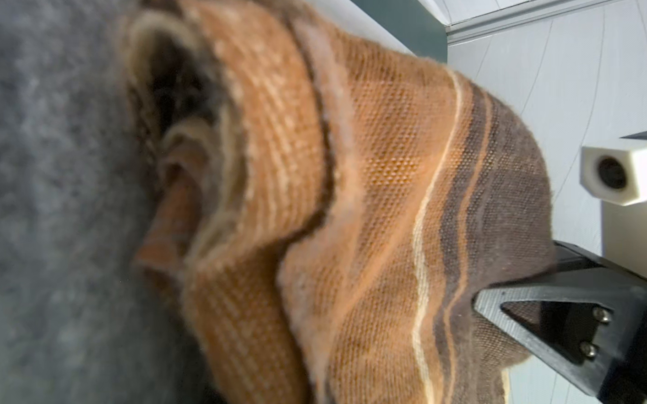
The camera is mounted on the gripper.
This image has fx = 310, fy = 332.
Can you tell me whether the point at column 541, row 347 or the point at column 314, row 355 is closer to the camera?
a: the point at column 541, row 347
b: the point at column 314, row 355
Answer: b
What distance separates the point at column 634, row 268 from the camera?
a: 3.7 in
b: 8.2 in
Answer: b
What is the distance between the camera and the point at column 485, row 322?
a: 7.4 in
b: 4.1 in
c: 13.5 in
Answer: a
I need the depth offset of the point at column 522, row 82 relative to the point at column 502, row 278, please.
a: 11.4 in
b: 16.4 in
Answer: b
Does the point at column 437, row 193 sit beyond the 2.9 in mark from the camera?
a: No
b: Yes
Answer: b
